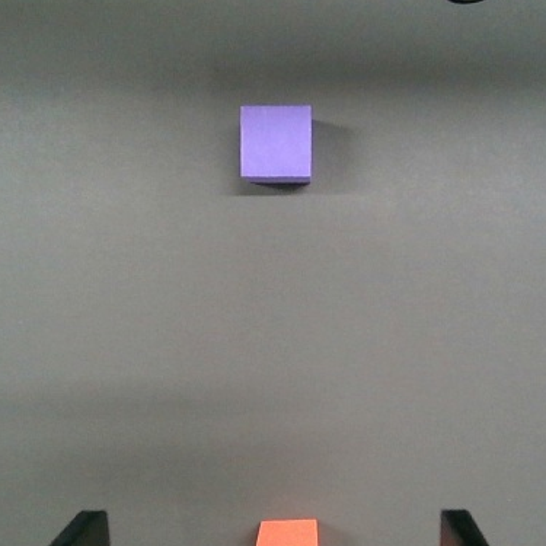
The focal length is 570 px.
Please say whether the purple block @ (275, 133) is narrow enough for gripper fingers that open to 0.04 metres.
=> no
In the image, should the purple block @ (275, 133) move up or down to reach the orange block @ (289, 543)?
=> down
